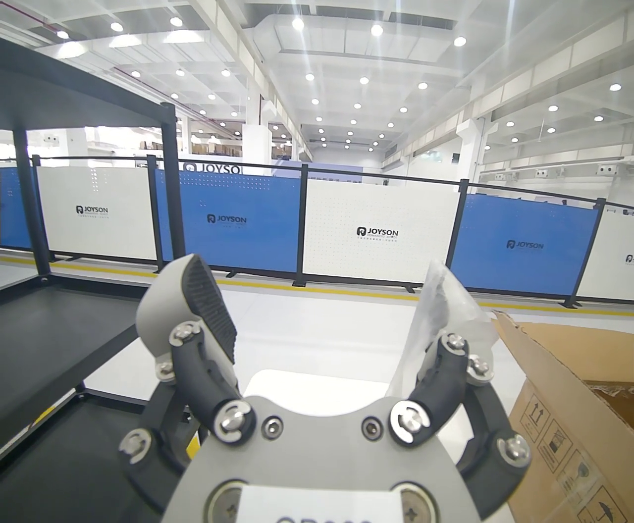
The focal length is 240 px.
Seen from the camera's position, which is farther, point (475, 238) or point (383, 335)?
point (475, 238)

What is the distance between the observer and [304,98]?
29.726 feet

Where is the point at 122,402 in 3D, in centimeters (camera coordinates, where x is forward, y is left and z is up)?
(58.7, 53.1, -37.4)

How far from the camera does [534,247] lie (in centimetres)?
225.0

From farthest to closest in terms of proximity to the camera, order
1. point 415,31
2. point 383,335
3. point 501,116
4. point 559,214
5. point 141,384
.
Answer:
1. point 501,116
2. point 415,31
3. point 559,214
4. point 383,335
5. point 141,384

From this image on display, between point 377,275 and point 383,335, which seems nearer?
point 383,335

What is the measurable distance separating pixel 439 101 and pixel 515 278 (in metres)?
8.121

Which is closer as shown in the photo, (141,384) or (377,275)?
(141,384)

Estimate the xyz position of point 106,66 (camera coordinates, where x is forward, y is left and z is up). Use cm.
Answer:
(702.4, 714.4, 641.7)

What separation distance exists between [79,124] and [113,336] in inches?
16.12

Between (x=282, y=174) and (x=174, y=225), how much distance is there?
1907mm

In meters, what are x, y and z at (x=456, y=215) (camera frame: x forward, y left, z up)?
(2.209, -1.252, 0.428)

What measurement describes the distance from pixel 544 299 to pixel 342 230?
7.753ft

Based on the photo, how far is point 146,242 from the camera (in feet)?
7.783

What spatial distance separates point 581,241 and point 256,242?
10.753 feet

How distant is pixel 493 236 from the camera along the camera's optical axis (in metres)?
2.250

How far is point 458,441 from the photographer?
0.364 m

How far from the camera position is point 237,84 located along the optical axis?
8.260 metres

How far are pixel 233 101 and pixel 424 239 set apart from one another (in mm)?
9614

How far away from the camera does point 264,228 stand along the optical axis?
91.38 inches

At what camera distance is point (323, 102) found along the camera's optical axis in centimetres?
904.6

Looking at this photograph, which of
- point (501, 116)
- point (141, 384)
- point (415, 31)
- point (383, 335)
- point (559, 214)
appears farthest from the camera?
point (501, 116)

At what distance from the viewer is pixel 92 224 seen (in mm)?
2320
